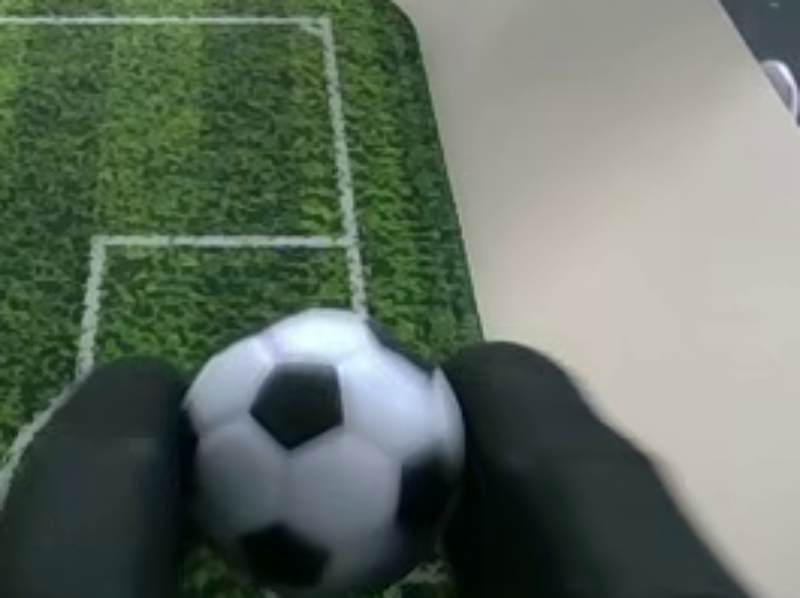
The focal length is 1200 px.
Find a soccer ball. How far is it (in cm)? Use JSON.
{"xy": [318, 448], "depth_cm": 8.6}
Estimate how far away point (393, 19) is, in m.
0.190
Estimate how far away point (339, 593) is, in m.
0.089
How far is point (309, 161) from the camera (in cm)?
16.2
